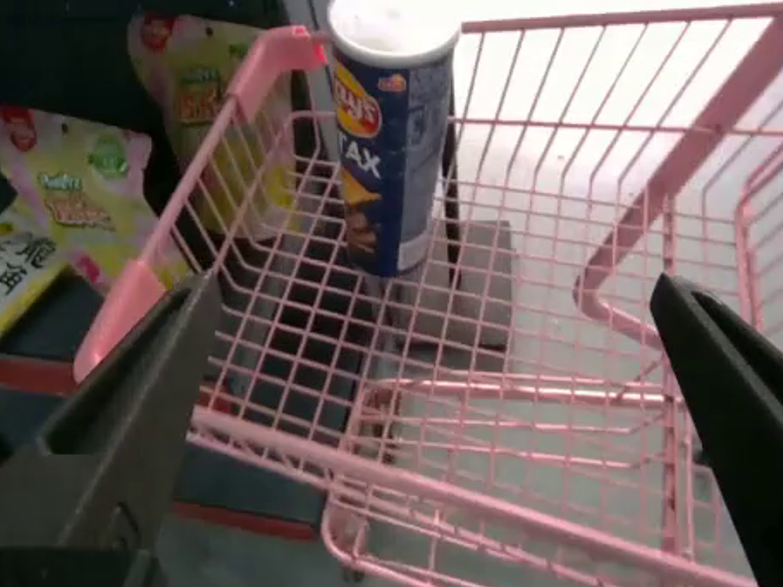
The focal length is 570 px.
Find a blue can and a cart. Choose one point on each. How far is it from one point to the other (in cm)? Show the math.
Blue can: at (394, 86), depth ≈ 28.5 cm
Cart: at (696, 143), depth ≈ 46.7 cm
Gap across the image ≈ 25.1 cm
Depth gap = 46.7 − 28.5 = 18.2 cm
Distance = √(gap across the image² + depth gap²) = √(25.1² + 18.2²) = 31.0 cm
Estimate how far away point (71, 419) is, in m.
0.079
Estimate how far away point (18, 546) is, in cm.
6.1
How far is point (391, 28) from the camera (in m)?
0.279
